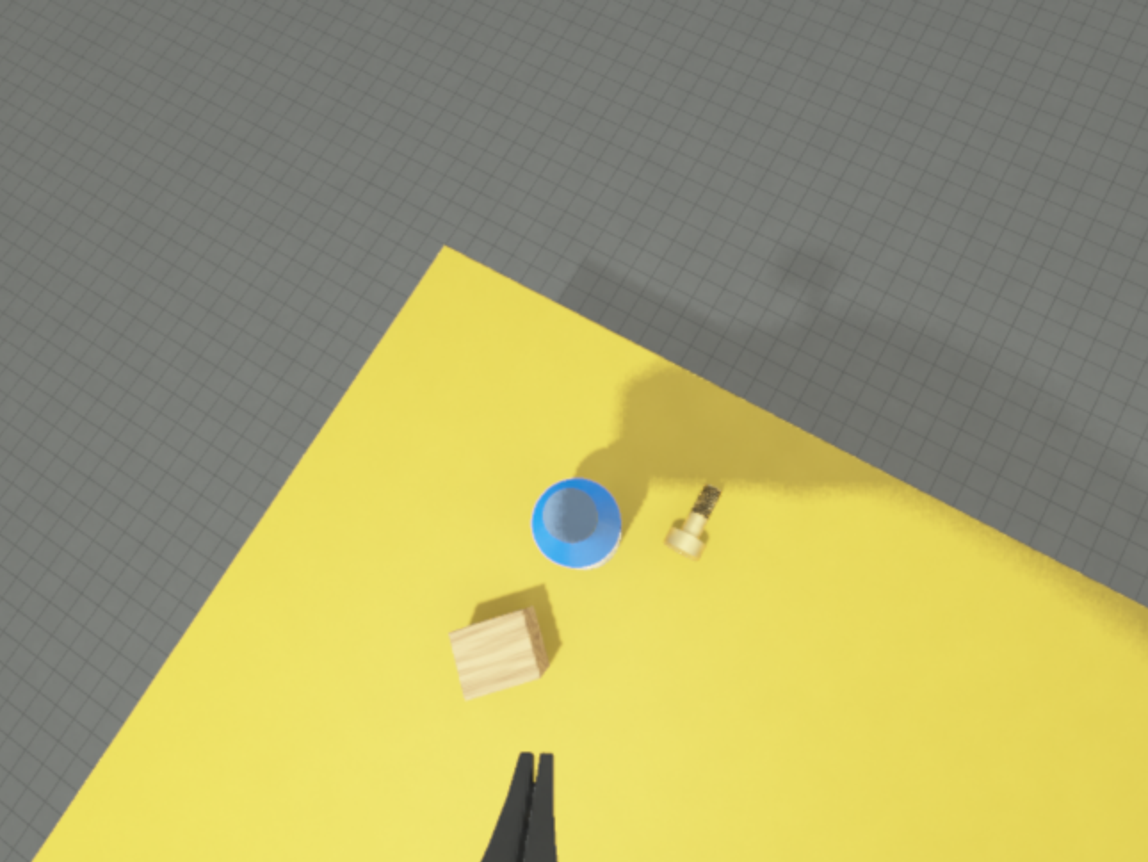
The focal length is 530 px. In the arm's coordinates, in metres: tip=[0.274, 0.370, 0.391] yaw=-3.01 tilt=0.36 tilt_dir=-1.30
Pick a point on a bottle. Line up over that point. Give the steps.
Bottle: pixel (575, 524)
Spot straight below the gripper: (597, 626)
Gap right in the image ≈ -0.007 m
Gap up in the image ≈ 0.067 m
Image right, in the arm's axes = (cos(yaw), sin(yaw)) = (cos(-3.01), sin(-3.01)) = (-0.991, -0.131)
Image up, in the arm's axes = (-sin(yaw), cos(yaw)) = (0.131, -0.991)
Move = gap right · image right + gap up · image up = -0.007 · (-0.991, -0.131) + 0.067 · (0.131, -0.991) = (0.016, -0.065) m
Goal = tip + move = (0.274, 0.370) + (0.016, -0.065) = (0.290, 0.305) m
Distance to move = √(0.016² + (-0.065)²) = 0.067 m
Lined up before moving (within 0.02 m)? 0.067 ≥ 0.02, so no
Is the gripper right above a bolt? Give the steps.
Bolt: pixel (695, 526)
Spot straight below the gripper: (597, 626)
Gap right in the image ≈ 0.073 m
Gap up in the image ≈ 0.076 m
Image right, in the arm's axes = (cos(yaw), sin(yaw)) = (cos(-3.01), sin(-3.01)) = (-0.991, -0.131)
Image up, in the arm's axes = (-sin(yaw), cos(yaw)) = (0.131, -0.991)
Move = gap right · image right + gap up · image up = 0.073 · (-0.991, -0.131) + 0.076 · (0.131, -0.991) = (-0.062, -0.085) m
Goal = tip + move = (0.274, 0.370) + (-0.062, -0.085) = (0.212, 0.285) m
Distance to move = √((-0.062)² + (-0.085)²) = 0.105 m
Lined up (within 0.02 m)? 0.105 ≥ 0.02, so no
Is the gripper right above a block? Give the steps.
Block: pixel (499, 652)
Spot straight below the gripper: (597, 626)
Gap right in the image ≈ -0.065 m
Gap up in the image ≈ -0.014 m
Image right, in the arm's axes = (cos(yaw), sin(yaw)) = (cos(-3.01), sin(-3.01)) = (-0.991, -0.131)
Image up, in the arm's axes = (-sin(yaw), cos(yaw)) = (0.131, -0.991)
Move = gap right · image right + gap up · image up = -0.065 · (-0.991, -0.131) + (-0.014) · (0.131, -0.991) = (0.063, 0.022) m
Goal = tip + move = (0.274, 0.370) + (0.063, 0.022) = (0.337, 0.392) m
Distance to move = √(0.063² + 0.022²) = 0.067 m
Lined up (within 0.02 m)? 0.067 ≥ 0.02, so no
